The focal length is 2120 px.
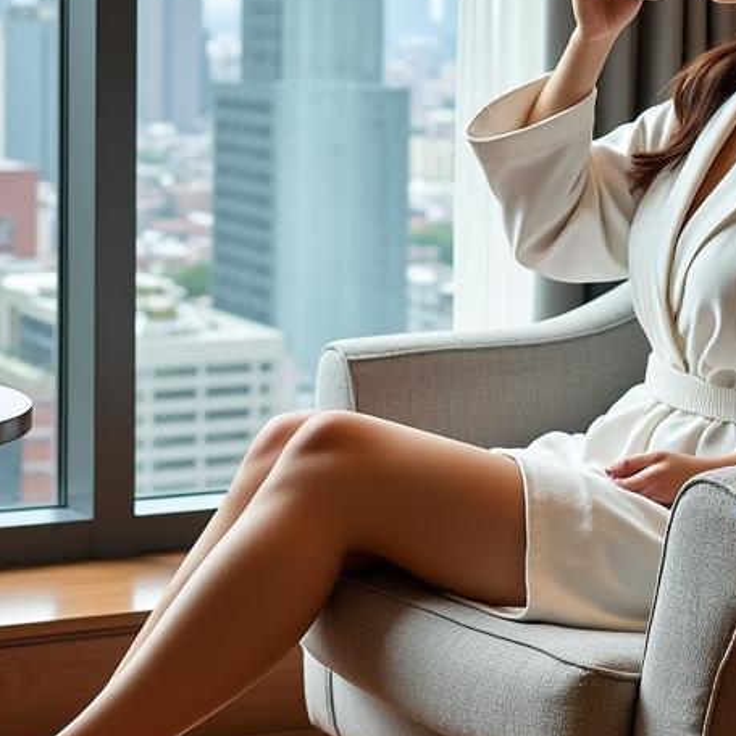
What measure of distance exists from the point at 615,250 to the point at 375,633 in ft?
2.30

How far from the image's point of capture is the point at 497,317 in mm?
3473

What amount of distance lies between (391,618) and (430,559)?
0.26 ft

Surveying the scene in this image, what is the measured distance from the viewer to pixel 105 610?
3.12 m

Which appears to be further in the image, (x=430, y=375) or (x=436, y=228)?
(x=436, y=228)

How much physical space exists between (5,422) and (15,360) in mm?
938

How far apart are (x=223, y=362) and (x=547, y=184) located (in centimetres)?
102

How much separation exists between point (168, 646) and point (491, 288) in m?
1.28

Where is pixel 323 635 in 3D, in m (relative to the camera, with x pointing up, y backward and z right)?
(-0.31, -2.48, -0.05)

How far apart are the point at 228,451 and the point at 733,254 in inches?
54.9

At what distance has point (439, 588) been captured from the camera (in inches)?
93.5

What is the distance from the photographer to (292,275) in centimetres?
365

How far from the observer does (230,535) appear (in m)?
2.39

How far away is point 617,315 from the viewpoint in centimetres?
289

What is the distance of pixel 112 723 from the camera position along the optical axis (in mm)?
2360

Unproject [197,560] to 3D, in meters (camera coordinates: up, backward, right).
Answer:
(-0.23, -2.50, -0.20)

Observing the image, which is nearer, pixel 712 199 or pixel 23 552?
pixel 712 199

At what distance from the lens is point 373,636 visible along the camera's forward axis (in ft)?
7.80

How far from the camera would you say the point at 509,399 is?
280 centimetres

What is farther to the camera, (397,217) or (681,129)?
(397,217)

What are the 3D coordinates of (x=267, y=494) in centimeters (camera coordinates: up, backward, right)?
(-14, -237, -11)
